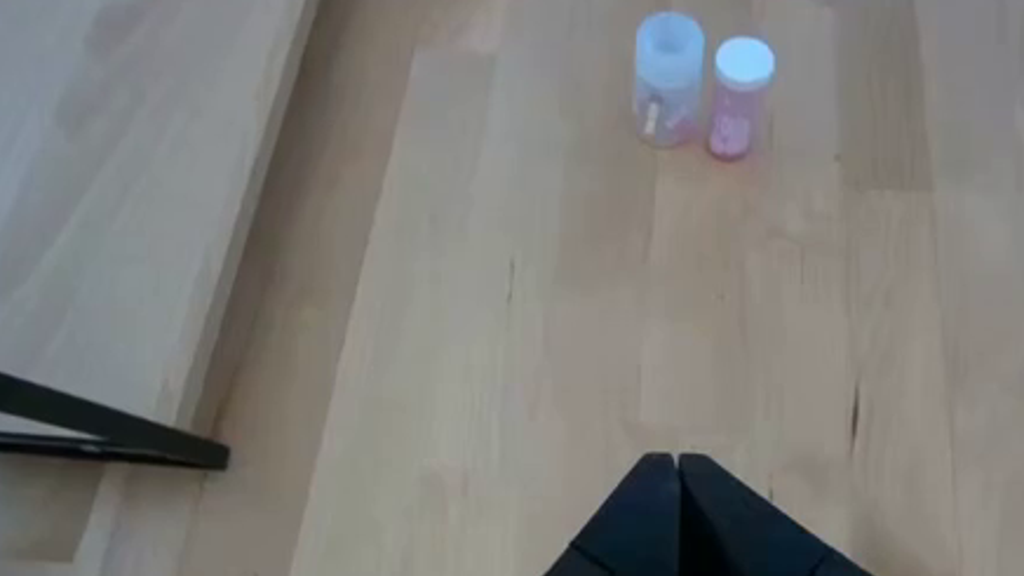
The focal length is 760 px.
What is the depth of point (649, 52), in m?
0.349
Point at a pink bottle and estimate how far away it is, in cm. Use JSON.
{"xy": [743, 59], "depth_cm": 34.2}
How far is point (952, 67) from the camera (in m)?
0.421
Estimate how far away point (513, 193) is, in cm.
39.1
